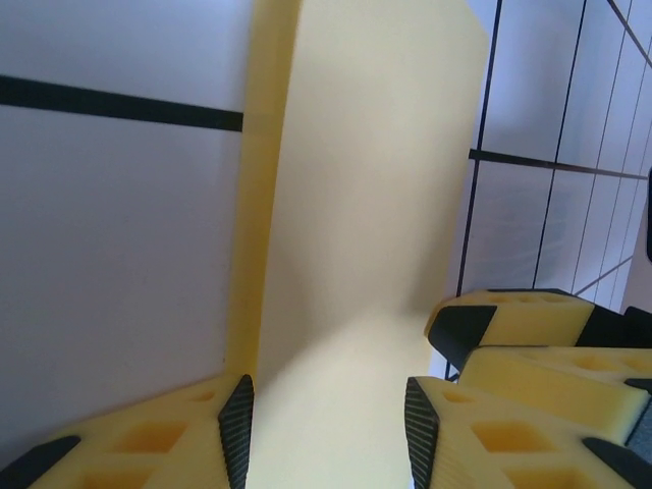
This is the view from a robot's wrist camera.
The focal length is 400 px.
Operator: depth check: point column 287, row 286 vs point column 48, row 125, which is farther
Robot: point column 287, row 286
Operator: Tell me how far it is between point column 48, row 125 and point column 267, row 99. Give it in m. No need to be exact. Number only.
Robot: 0.04
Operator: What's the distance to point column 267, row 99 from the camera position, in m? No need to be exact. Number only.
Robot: 0.09
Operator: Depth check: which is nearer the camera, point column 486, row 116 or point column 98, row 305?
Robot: point column 98, row 305
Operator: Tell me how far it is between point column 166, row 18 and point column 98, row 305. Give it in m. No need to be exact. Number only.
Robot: 0.05
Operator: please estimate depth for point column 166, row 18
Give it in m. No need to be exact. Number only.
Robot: 0.07
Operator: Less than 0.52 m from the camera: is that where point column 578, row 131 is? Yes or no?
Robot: Yes
